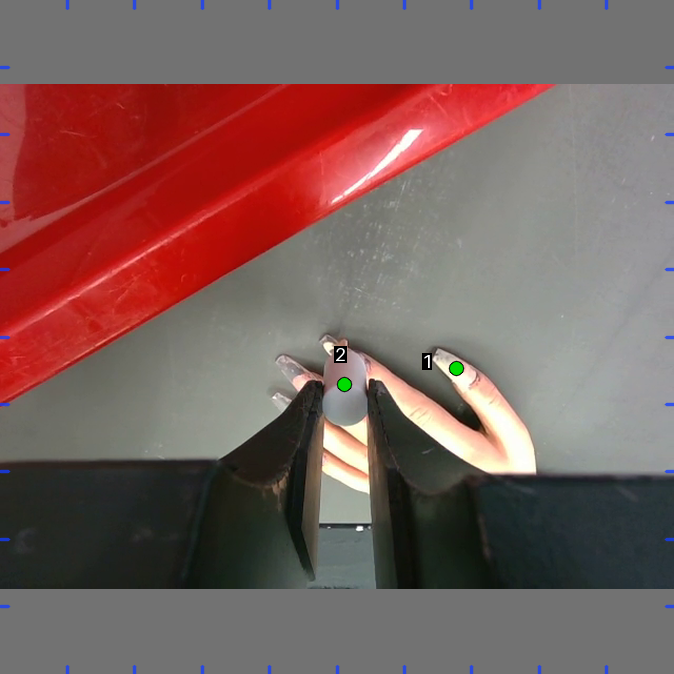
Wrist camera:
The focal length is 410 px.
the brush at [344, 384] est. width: 13 mm
